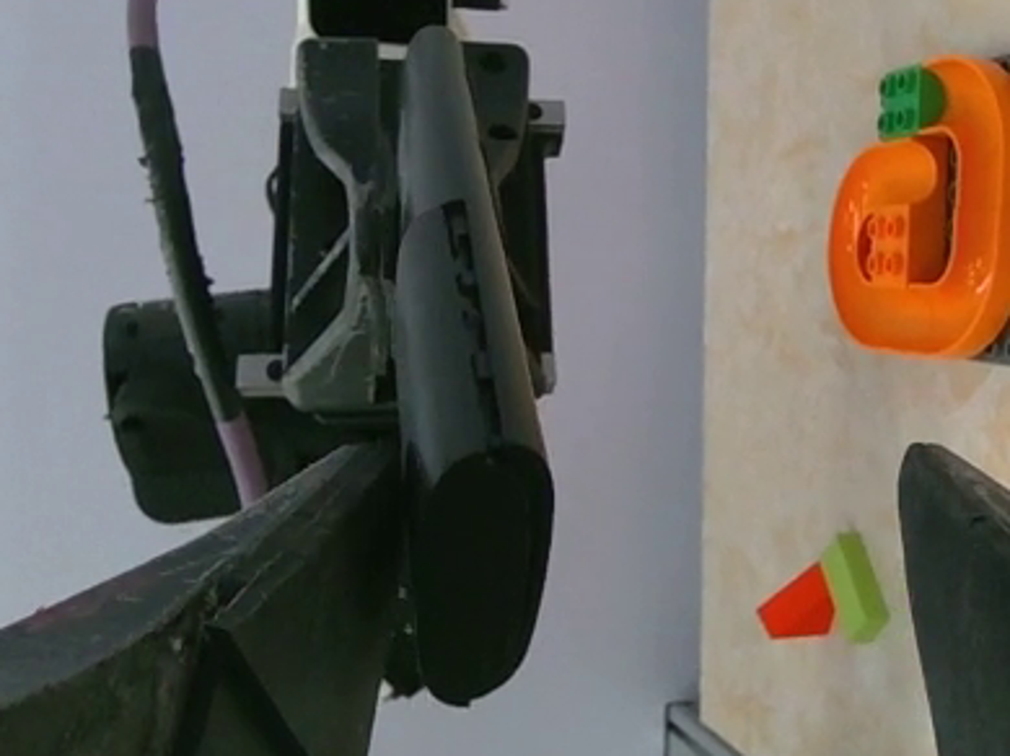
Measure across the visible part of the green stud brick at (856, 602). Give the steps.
Actual size ≈ 5.3 cm
Opposite edges: (843, 535), (865, 642)
Size in pixels = √((865 − 843)² + (642 − 535)²) = 109 px
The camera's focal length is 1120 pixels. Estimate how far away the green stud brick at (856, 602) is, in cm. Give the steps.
Depth = focal length × actual size ÷ size in pixels = 1120 × 5.3 ÷ 109 = 54.5 cm
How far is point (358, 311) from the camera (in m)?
0.223
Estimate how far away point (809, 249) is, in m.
0.651
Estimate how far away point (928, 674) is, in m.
0.131
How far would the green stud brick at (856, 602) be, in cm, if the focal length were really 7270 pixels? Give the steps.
Depth = focal length × actual size ÷ size in pixels = 7270 × 5.3 ÷ 109 = 353.5 cm
